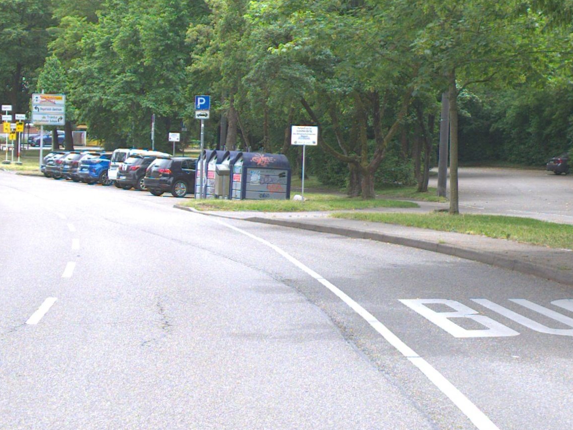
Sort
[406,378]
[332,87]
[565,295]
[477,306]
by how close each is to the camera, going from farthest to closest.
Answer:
[332,87] → [565,295] → [477,306] → [406,378]

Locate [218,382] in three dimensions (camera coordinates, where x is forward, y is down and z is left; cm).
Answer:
(1198, 117, 48)

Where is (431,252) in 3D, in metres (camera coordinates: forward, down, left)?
(27.56, 0.60, -2.35)

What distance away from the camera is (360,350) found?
552 inches

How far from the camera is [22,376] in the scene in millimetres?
12182

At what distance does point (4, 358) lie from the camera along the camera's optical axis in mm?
13438

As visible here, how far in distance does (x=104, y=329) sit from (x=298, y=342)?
6.71ft

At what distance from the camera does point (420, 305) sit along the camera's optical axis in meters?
18.2

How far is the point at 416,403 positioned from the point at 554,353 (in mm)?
3254

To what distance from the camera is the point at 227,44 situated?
6664 centimetres

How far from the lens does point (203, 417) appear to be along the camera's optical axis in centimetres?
1039

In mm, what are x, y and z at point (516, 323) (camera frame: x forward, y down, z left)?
(16307, 1025, -2195)

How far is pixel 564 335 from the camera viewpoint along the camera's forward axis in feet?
50.0

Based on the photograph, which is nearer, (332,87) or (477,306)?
(477,306)

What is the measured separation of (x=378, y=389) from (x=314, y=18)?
88.0 ft

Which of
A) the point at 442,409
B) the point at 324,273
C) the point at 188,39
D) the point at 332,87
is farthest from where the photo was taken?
the point at 188,39

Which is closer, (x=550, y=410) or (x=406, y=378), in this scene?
(x=550, y=410)

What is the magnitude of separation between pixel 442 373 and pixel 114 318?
5.05m

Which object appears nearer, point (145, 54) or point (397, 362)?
point (397, 362)

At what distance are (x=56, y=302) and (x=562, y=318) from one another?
17.9 feet

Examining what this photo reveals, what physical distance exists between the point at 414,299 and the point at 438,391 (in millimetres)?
7703

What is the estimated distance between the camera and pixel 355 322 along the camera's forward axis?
16.4 m

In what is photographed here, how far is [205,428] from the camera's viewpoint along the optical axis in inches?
388
